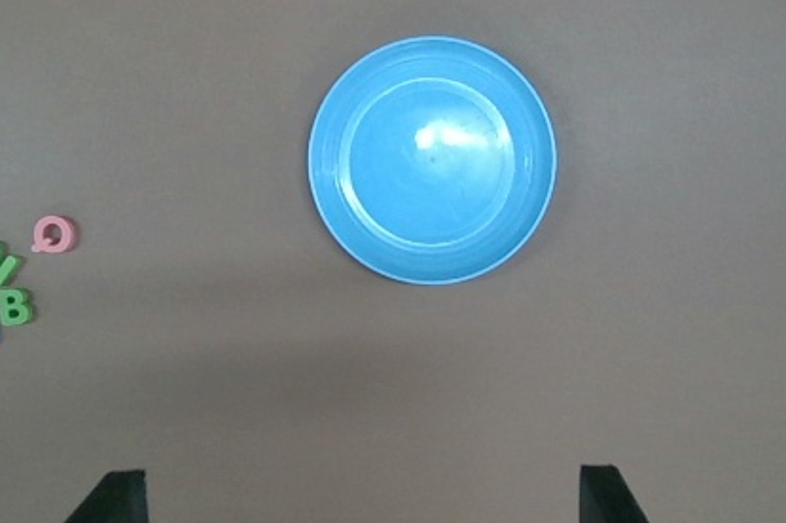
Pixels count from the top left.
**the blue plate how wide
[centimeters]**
About 19.7 centimetres, judging by the image.

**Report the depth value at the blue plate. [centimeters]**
Its depth is about 60.2 centimetres.

